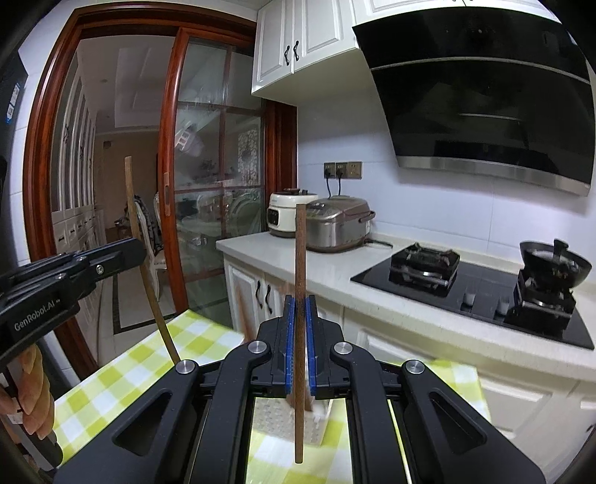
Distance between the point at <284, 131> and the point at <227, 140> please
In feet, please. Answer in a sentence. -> The estimated distance from the point at <227, 140> to the point at <284, 131> is 1.3 feet.
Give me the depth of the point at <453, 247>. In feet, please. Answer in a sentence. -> The point at <453, 247> lies at roughly 2.8 feet from the camera.
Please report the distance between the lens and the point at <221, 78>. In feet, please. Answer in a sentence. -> From the look of it, the point at <221, 78> is 3.5 feet from the camera.
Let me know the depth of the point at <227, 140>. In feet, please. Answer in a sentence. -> The range from the camera to the point at <227, 140> is 4.1 feet.
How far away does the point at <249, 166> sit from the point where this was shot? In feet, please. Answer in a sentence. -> The z-distance from the camera to the point at <249, 166> is 4.6 feet.
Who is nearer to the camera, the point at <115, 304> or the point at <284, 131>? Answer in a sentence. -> Of the point at <115, 304> and the point at <284, 131>, the one in front from the camera's view is the point at <284, 131>.
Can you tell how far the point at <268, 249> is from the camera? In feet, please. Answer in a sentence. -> Along the camera's viewing axis, the point at <268, 249> is 3.3 feet out.
